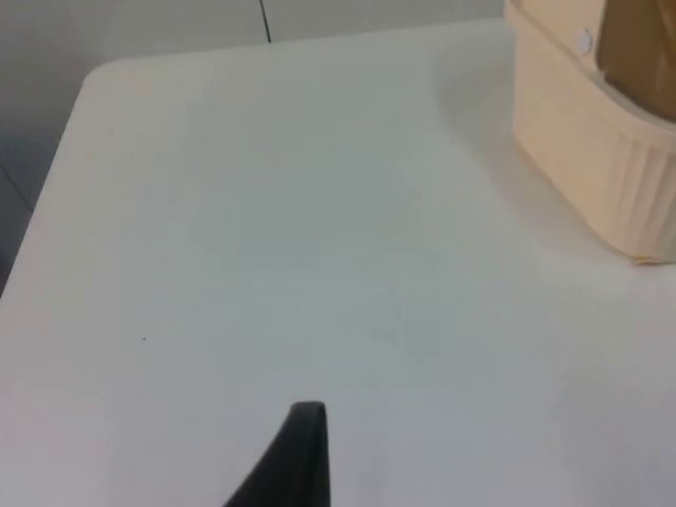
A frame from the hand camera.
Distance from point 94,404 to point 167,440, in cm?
approximately 6.5 centimeters

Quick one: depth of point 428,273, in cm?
approximately 49.6 centimeters

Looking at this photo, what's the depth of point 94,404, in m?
approximately 0.447 meters

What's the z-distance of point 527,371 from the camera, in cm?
approximately 42.9 centimeters

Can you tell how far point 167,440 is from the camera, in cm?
approximately 42.1 centimeters

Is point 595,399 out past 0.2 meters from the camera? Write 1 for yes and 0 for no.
1

